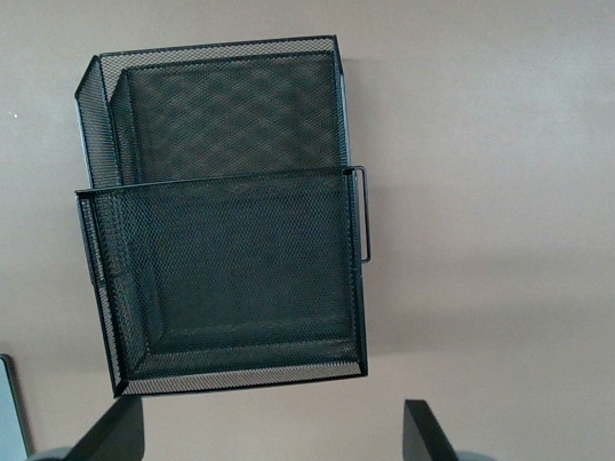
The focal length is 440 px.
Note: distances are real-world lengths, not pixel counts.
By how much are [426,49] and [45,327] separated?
587mm

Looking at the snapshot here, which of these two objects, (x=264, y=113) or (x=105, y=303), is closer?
(x=105, y=303)

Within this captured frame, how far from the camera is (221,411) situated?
58.3 cm

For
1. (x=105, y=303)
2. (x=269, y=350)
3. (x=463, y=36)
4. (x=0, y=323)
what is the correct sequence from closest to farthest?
1. (x=105, y=303)
2. (x=269, y=350)
3. (x=463, y=36)
4. (x=0, y=323)

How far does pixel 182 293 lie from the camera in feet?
1.821

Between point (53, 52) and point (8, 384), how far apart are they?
422 mm

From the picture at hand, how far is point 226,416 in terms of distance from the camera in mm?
584

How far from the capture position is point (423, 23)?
20.49 inches

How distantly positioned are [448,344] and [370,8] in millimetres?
425

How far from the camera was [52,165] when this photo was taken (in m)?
0.533

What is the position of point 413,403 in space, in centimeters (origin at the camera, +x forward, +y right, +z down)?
(14.4, 3.5, 5.7)

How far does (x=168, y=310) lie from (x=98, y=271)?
155 millimetres

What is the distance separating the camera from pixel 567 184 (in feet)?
1.804

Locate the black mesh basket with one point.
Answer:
(230,213)

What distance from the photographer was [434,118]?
536mm

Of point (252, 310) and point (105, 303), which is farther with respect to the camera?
point (252, 310)

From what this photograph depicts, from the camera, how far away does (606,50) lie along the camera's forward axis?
52.9 cm

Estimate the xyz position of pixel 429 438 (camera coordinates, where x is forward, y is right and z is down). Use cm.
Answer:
(12.0, 3.4, 5.8)
